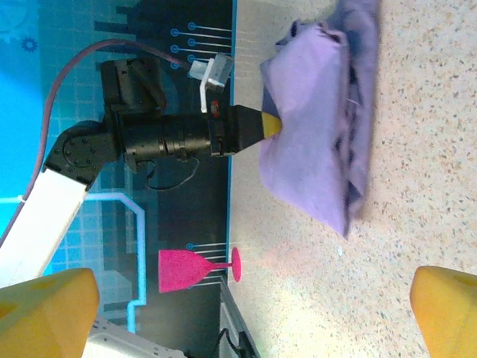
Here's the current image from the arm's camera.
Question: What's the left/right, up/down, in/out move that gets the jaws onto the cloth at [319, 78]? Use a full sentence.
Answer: For the jaws to reach the cloth, they need to travel 68mm to the right, 7mm up and 259mm forward.

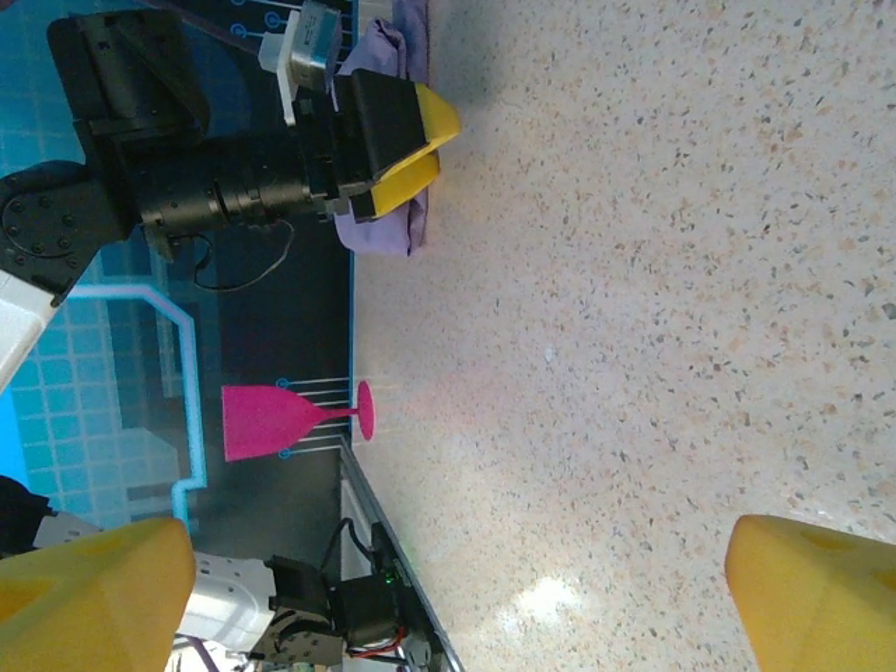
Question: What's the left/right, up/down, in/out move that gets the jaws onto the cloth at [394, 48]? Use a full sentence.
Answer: For the jaws to reach the cloth at [394, 48], they need to travel 49mm to the left, 90mm up and 438mm forward.

